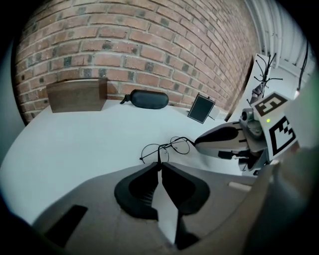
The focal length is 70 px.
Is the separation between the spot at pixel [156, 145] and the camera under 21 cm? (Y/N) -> Y.
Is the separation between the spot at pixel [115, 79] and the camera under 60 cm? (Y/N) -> Y.
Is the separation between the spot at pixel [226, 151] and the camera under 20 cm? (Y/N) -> Y.
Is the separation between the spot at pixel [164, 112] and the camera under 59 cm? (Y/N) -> Y.
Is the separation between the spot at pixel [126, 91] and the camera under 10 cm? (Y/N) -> N.
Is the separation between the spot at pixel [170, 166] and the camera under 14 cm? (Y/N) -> Y.
